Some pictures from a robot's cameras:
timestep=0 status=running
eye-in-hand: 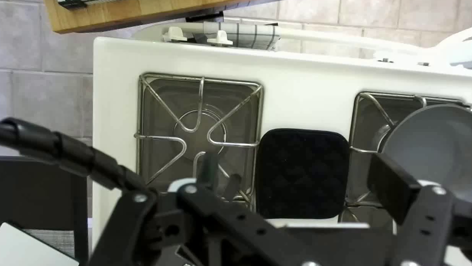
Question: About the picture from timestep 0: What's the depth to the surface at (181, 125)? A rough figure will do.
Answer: 511 mm.

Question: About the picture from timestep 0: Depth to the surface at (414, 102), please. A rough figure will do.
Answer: 506 mm.

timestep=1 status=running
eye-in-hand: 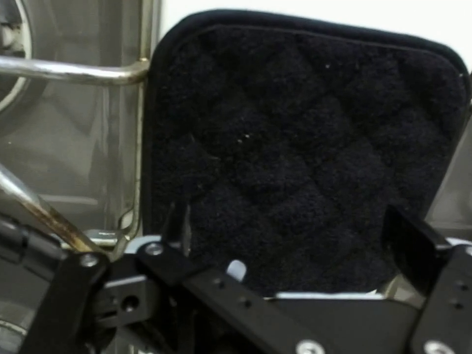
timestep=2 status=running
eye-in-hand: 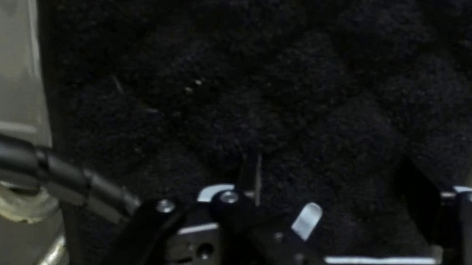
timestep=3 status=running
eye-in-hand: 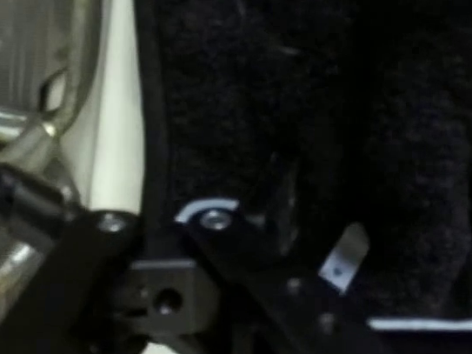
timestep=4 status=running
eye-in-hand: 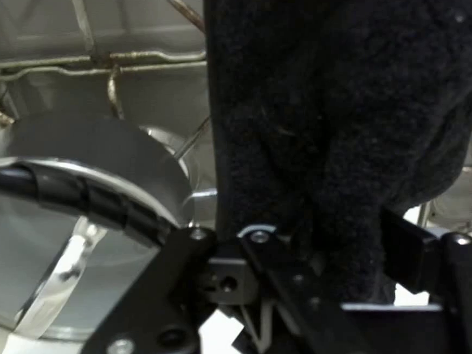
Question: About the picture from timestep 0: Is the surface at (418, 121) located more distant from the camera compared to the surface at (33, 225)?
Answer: Nope.

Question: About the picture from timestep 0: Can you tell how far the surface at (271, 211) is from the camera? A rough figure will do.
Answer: 523 mm.

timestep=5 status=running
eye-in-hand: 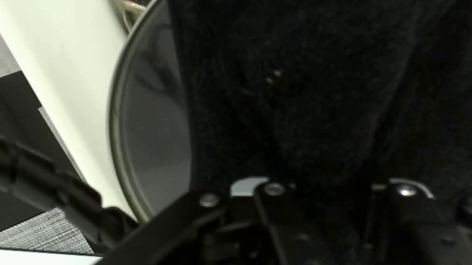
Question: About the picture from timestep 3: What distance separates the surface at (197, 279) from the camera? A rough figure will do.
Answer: 110 mm.

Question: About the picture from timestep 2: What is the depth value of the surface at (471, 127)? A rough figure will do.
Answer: 151 mm.

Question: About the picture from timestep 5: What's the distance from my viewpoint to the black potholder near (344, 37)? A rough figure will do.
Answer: 125 mm.

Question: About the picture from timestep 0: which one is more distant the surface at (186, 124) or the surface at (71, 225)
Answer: The surface at (71, 225).

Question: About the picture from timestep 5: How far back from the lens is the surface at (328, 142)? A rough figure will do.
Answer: 138 mm.

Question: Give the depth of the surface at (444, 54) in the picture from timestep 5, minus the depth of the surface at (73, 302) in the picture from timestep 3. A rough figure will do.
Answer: 41 mm.

